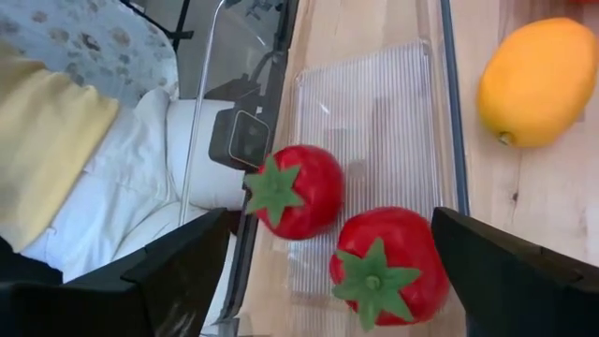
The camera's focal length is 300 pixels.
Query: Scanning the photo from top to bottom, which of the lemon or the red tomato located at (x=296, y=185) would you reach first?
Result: the lemon
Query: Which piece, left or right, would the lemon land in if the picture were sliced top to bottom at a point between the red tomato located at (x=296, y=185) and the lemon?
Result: right
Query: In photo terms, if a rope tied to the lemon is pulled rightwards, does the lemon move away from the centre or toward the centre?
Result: away from the centre
